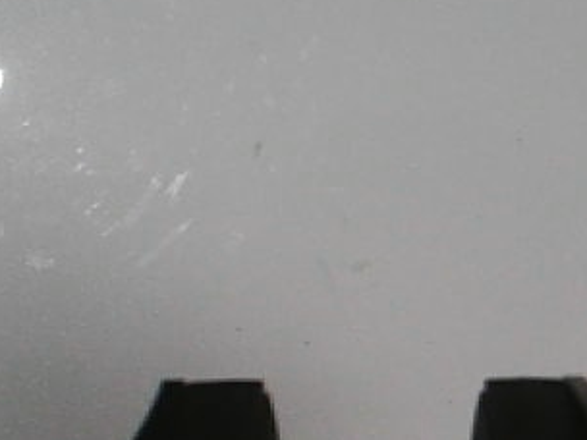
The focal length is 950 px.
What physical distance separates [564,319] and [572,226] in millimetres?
39

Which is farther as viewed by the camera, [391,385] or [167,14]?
[167,14]

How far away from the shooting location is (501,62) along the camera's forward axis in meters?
0.403

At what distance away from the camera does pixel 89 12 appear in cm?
39.7

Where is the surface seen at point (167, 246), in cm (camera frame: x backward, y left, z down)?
(-35.9, 4.7, 1.0)

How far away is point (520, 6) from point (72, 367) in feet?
0.795

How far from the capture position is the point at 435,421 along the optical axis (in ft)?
1.118

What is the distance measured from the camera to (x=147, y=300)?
13.80 inches

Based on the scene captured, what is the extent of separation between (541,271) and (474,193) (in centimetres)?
4.0

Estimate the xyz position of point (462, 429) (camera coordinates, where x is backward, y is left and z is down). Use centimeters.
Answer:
(-34.1, -6.1, 7.5)

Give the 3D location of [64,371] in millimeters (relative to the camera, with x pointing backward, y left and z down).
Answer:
(-339, 79, 52)

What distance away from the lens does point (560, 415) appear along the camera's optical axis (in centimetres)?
10.2

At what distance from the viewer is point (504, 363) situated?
0.351 metres

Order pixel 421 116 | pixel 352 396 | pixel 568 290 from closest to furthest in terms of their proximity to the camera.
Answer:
pixel 352 396 < pixel 568 290 < pixel 421 116

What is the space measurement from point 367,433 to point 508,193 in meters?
0.113

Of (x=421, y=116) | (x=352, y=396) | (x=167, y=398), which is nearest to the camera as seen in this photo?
(x=167, y=398)

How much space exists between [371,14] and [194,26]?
3.00 inches

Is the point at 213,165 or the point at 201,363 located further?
the point at 213,165

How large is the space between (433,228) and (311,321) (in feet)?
0.203

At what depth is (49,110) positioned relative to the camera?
37.7 cm

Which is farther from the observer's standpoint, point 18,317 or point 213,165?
point 213,165

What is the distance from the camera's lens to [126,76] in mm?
386

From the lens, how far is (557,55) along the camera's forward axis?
1.336ft
